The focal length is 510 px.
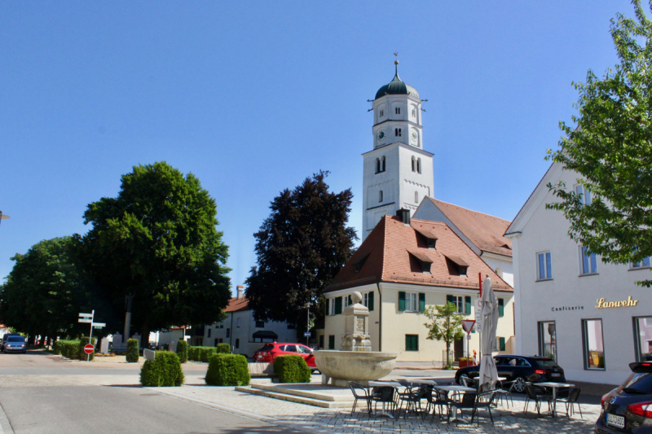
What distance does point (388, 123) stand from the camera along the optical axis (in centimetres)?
6981

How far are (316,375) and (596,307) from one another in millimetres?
11833

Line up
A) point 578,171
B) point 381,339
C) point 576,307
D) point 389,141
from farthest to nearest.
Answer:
point 389,141 > point 381,339 > point 576,307 > point 578,171

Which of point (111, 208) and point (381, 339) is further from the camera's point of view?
point (111, 208)

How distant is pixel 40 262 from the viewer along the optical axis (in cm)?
5009

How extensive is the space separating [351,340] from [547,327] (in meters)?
10.7

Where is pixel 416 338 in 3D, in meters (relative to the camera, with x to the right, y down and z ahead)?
(5.87, 7.92, 33.28)

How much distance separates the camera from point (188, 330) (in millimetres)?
65312

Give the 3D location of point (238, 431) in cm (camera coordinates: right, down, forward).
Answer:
(-149, 366, 870)

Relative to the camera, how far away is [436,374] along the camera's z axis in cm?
2623

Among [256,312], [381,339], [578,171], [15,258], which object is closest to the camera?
[578,171]

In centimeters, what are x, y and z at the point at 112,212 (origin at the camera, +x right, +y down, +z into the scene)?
(-1680, -32, 4006)

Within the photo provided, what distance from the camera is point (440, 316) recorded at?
3073 centimetres

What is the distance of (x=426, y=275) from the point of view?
115 feet

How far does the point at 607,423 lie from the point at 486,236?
39266 millimetres

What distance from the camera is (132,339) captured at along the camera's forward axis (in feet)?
105

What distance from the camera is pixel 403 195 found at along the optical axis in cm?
6631

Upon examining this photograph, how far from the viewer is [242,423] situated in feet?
31.2

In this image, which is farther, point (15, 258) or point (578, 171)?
point (15, 258)

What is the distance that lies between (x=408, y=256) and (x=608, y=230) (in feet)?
80.3

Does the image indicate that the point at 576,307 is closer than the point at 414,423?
No

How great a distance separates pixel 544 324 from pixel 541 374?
5625 mm

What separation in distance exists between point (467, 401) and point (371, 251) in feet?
85.8
